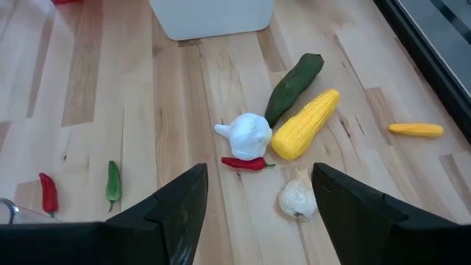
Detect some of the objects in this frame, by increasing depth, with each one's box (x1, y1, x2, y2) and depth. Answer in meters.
garlic bulb: [278, 168, 317, 222], 0.248 m
white garlic plush toy: [214, 113, 272, 160], 0.266 m
red chili pepper: [39, 173, 58, 217], 0.279 m
yellow corn cob: [271, 88, 340, 160], 0.281 m
green chili pepper: [106, 160, 121, 212], 0.284 m
red chili pepper: [221, 158, 275, 171], 0.291 m
yellow corn cob: [388, 123, 444, 137], 0.306 m
green cucumber: [264, 53, 324, 128], 0.322 m
white plastic container: [149, 0, 273, 40], 0.362 m

